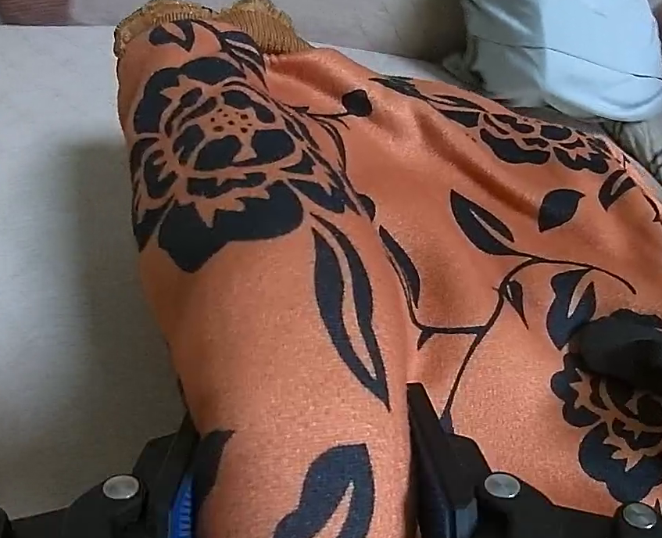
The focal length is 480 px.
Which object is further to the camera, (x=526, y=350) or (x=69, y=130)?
(x=69, y=130)

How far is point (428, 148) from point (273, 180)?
9.1 cm

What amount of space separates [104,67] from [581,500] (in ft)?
1.315

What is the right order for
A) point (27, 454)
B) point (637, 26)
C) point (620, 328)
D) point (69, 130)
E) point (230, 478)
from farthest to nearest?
point (637, 26) → point (69, 130) → point (27, 454) → point (620, 328) → point (230, 478)

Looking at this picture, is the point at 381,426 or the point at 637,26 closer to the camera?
the point at 381,426

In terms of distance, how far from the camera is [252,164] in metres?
0.105

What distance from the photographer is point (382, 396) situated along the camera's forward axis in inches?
3.48

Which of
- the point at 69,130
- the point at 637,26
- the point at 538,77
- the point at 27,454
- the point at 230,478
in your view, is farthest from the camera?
the point at 637,26

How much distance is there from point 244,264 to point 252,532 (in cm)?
5.0

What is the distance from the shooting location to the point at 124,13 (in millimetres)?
393

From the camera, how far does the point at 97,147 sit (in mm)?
274

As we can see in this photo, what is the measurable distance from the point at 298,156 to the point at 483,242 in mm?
76

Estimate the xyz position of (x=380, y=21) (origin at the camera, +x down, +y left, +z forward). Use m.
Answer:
(-0.274, -0.057, 0.485)

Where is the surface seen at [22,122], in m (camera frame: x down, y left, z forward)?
(-0.100, 0.207, 0.267)

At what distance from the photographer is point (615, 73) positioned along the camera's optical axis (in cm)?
46.4

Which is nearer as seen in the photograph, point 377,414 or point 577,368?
point 377,414

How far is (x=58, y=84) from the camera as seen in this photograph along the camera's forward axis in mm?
300

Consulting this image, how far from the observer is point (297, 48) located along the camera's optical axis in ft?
0.564

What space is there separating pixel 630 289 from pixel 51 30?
46.9cm

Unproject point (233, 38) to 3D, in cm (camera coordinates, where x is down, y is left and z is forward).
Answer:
(-7.4, 3.1, 14.1)

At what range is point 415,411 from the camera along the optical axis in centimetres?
9.8

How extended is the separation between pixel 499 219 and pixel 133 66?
0.134 m

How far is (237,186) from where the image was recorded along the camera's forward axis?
10.1 centimetres
